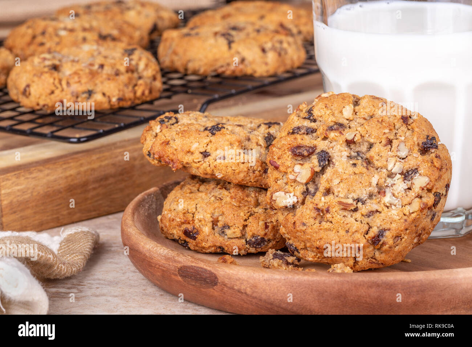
Of the cookie crumb at (x=280, y=260) and the blurred background cookie at (x=86, y=78), the bigger one in real life is the blurred background cookie.
In the depth comparison of the cookie crumb at (x=280, y=260) and the blurred background cookie at (x=86, y=78), the closer one is the cookie crumb.
Between the cookie crumb at (x=280, y=260) and the blurred background cookie at (x=86, y=78), the distance is 0.184 meters.
